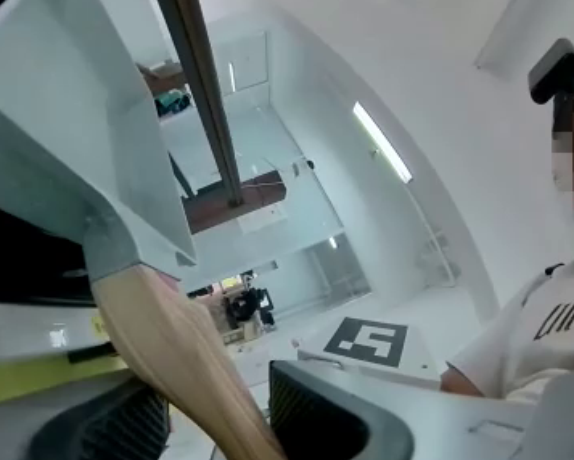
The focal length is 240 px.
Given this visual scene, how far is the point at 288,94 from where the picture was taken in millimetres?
3992

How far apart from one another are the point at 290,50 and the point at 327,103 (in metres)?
0.96

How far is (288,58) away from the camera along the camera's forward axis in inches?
132.95

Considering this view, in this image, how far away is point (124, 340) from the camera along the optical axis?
62mm

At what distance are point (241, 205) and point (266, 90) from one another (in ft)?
11.10

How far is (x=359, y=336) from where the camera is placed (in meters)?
0.18

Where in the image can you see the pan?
(50, 82)

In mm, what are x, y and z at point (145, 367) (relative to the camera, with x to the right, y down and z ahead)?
(-43, 45, 62)

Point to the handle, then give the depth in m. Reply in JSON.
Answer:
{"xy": [177, 357], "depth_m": 0.065}

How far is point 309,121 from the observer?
3780 millimetres

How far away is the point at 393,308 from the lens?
126.09 inches

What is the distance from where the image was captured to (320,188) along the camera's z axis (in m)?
3.67

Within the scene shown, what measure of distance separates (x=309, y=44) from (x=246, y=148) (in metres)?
2.02

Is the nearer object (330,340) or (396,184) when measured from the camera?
(330,340)

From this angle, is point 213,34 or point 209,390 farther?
point 213,34

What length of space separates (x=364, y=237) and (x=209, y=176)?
241.7 cm

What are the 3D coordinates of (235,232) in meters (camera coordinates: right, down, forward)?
(-0.724, 0.030, 3.410)

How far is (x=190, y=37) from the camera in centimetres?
43.8

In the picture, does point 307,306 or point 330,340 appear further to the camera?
point 307,306
